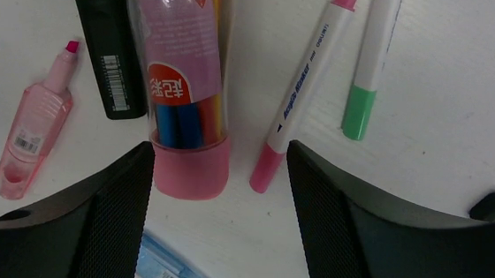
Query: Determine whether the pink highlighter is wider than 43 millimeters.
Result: No
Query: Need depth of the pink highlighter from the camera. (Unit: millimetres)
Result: Around 198 millimeters
